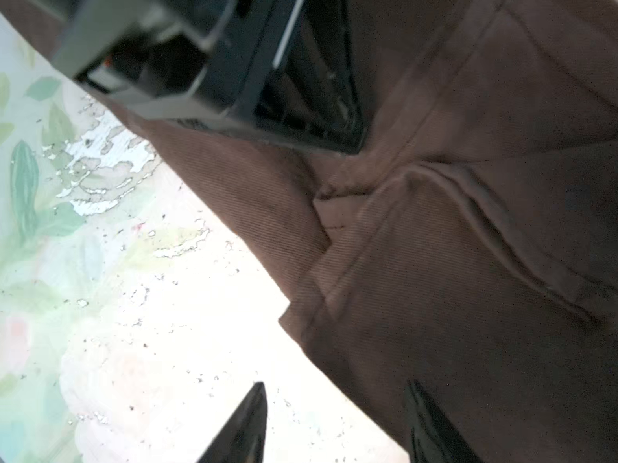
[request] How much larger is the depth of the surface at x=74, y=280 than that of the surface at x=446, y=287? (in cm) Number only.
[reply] 6.7
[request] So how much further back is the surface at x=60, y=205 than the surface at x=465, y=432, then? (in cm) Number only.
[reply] 7.7
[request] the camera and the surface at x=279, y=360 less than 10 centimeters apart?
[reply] No.
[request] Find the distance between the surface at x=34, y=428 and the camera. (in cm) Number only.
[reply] 19.2
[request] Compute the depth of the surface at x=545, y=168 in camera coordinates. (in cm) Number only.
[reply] 12.0
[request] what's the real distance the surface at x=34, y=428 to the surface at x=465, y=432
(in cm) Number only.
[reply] 27.4
